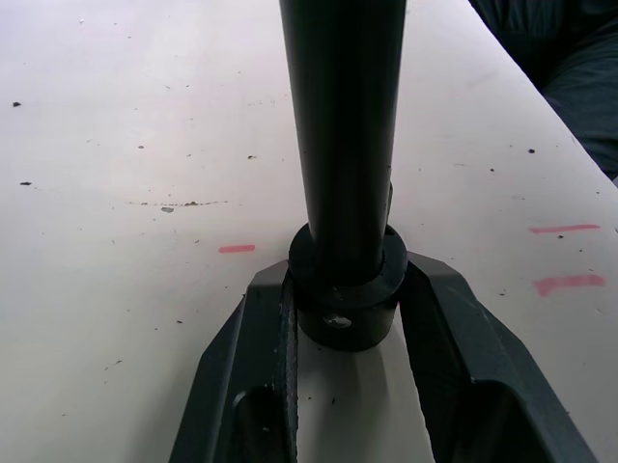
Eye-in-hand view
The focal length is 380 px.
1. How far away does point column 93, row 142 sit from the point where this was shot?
It's 15.5 centimeters away.
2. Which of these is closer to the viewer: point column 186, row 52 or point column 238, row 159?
Point column 238, row 159, I think.
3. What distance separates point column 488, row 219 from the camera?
Its depth is about 12.9 centimeters.
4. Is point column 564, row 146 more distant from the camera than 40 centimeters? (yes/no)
no
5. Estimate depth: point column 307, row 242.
9.0 centimeters.
